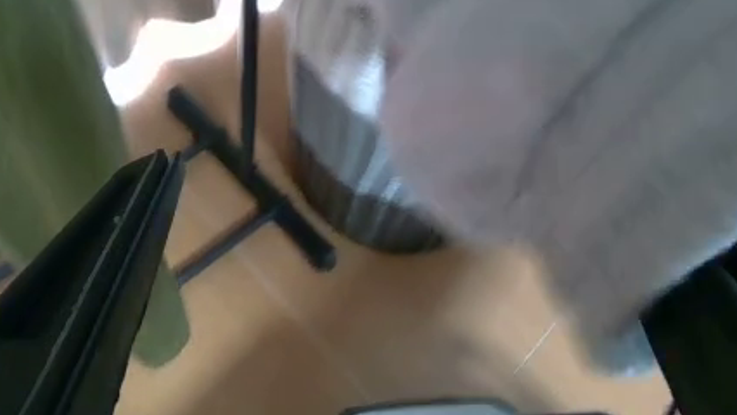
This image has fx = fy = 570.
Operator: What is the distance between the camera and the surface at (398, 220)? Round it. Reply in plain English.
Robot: Maybe 29 inches.
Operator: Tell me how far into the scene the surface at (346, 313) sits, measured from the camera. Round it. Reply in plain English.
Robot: Roughly 30 inches.
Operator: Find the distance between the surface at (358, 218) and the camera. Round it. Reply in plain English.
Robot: Its depth is about 29 inches.
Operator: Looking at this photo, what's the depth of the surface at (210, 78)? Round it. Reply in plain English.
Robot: 33 inches.
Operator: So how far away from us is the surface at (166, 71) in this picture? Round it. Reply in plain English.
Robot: I'd say 32 inches.
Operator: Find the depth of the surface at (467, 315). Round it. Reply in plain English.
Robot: It's about 32 inches away.
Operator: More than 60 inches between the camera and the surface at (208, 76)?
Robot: no
